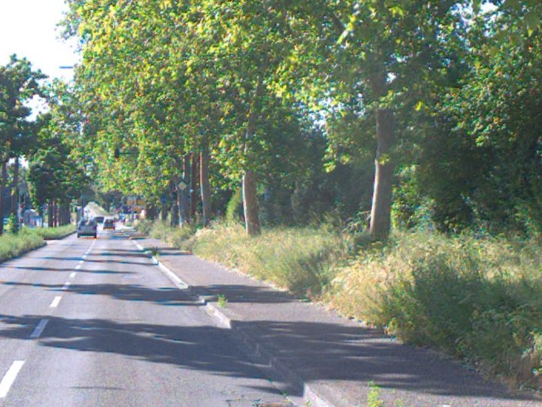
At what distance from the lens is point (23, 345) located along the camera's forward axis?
15844mm

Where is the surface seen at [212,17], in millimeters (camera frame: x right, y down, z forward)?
(-1177, -3573, 27086)

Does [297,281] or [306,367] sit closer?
[306,367]

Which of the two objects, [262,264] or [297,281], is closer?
[297,281]

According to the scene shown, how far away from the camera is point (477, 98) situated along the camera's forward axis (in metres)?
28.8

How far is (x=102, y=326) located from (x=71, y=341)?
2086 millimetres

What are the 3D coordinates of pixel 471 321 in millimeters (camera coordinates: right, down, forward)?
(1953, 1099, 13334)

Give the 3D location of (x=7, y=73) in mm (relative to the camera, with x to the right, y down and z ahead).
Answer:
(-12771, -6011, 64378)

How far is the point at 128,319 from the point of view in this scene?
1996cm

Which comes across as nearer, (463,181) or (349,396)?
(349,396)

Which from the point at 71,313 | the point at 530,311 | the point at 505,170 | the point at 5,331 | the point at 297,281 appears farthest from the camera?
the point at 505,170

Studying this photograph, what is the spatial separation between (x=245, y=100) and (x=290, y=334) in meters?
25.2

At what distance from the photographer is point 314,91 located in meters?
29.9

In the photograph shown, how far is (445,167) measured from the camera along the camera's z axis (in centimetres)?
4092

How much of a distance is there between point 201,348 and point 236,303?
263 inches

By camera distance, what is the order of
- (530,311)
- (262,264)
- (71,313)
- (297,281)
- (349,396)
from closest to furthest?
(349,396)
(530,311)
(71,313)
(297,281)
(262,264)

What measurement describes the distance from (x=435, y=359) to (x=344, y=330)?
11.7 ft

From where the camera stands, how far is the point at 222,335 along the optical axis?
17.7 meters

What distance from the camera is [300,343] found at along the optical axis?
50.8 feet

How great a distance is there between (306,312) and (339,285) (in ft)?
4.06

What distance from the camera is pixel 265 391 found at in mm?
12140

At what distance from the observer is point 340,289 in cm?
2086

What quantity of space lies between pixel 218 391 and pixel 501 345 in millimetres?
2617
